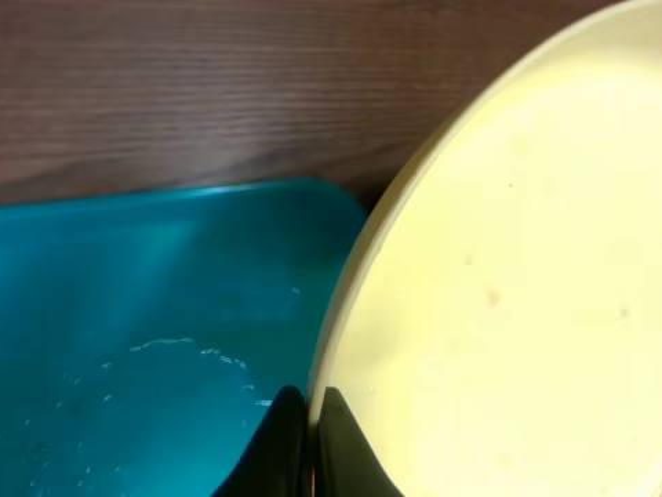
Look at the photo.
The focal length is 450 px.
Operator: Pixel (432, 300) is it farther from camera than pixel (44, 325)? Write 1 for yes and 0 for no.
Robot: 0
Operator: How far is pixel (508, 275) from where the picture was taken? Tell me briefly.
Robot: 4.1 in or so.
Operator: Can you tell how far pixel (178, 283) is from the camera? Tell me briefly.
Robot: 8.9 in.
